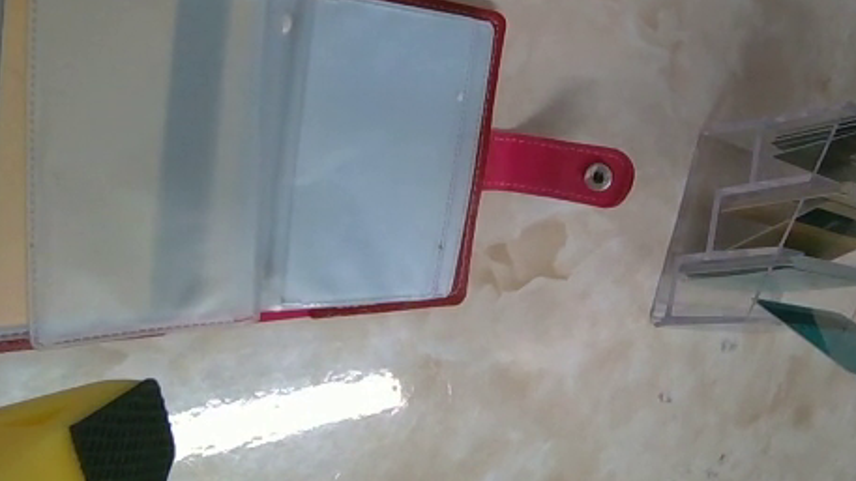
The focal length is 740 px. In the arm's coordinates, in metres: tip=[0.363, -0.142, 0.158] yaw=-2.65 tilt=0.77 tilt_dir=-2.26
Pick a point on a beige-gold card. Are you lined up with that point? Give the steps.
Beige-gold card: at (2, 188)
Going straight down, the gripper lands at: (187, 212)
Error right in the image ≈ -0.039 m
Error up in the image ≈ 0.012 m
Image right, in the arm's axes = (cos(yaw), sin(yaw)) = (cos(-2.65), sin(-2.65)) = (-0.882, -0.472)
Image up, in the arm's axes = (-sin(yaw), cos(yaw)) = (0.472, -0.882)
Move = error right × image right + error up × image up = -0.039 × (-0.882, -0.472) + 0.012 × (0.472, -0.882) = (0.040, 0.008) m
New position = tip + move = (0.363, -0.142) + (0.040, 0.008) = (0.403, -0.134) m
Length of the move = √(0.040² + 0.008²) = 0.041 m
Lined up (within 0.02 m)? 0.041 ≥ 0.02, so no
